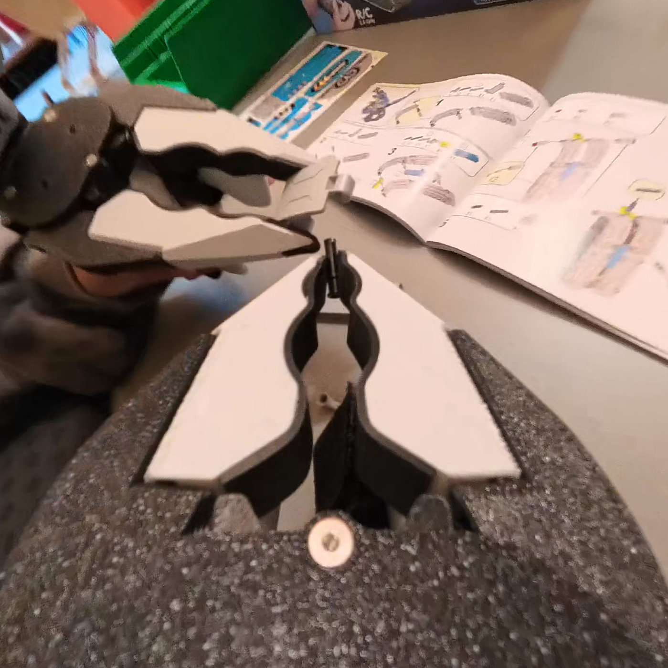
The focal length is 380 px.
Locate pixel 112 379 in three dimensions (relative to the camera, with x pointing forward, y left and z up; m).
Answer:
(0.301, 0.169, -0.032)

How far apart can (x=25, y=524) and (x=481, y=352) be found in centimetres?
29.7

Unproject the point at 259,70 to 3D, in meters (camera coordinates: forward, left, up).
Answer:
(0.470, 0.097, 0.347)

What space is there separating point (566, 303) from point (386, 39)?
36.9cm

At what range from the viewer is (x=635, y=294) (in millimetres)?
167

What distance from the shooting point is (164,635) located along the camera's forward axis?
0.047 meters

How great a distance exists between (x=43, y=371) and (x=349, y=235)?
9.18 inches

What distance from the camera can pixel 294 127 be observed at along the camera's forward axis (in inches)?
14.96

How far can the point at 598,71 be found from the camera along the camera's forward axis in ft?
0.782

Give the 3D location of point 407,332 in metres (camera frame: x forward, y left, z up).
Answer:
(0.095, -0.018, 0.001)

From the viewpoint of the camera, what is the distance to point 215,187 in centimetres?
20.0

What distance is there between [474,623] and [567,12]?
0.404 metres

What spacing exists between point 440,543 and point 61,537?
54 mm

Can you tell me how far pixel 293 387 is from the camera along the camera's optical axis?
8.1cm

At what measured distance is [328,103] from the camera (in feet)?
1.218

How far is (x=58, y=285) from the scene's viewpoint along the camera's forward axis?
239mm

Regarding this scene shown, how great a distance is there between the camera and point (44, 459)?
272 millimetres

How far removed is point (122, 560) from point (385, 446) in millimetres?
42
